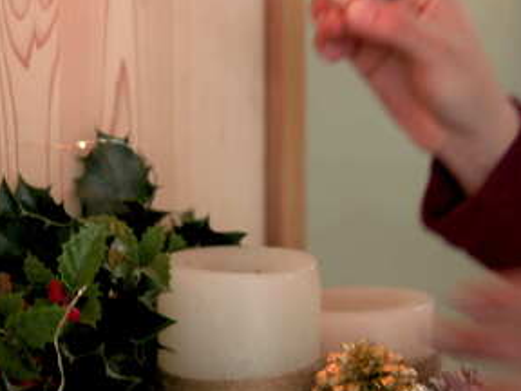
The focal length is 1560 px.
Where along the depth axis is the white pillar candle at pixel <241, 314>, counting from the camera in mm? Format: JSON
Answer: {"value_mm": 762}
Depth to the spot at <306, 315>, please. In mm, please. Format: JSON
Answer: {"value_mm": 778}
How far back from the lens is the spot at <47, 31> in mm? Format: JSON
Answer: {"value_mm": 814}
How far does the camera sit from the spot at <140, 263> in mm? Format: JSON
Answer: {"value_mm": 761}
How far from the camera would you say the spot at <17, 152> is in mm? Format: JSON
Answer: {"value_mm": 805}
